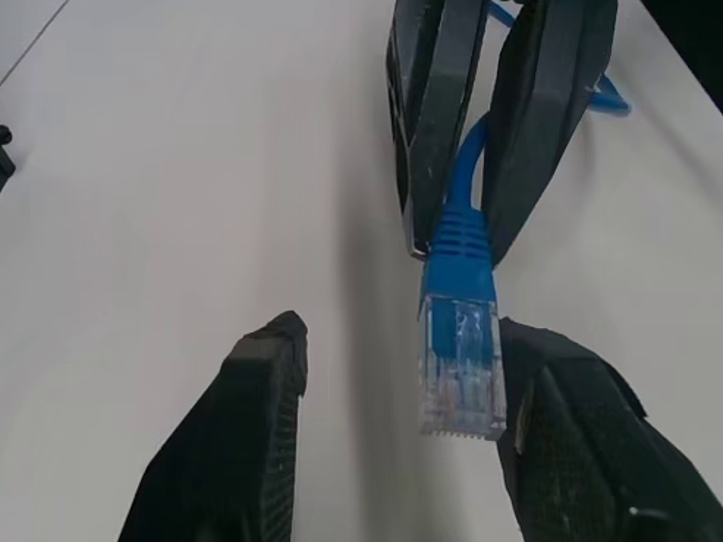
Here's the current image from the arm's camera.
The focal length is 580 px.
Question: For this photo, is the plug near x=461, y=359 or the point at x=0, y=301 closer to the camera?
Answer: The plug near x=461, y=359

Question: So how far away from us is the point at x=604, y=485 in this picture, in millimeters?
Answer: 62 millimeters

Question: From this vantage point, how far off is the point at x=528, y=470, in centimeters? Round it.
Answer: 8 centimeters

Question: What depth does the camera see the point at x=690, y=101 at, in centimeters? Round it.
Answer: 28 centimeters

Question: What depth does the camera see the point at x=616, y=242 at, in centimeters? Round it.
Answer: 22 centimeters

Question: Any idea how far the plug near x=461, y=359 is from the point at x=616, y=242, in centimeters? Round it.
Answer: 17 centimeters

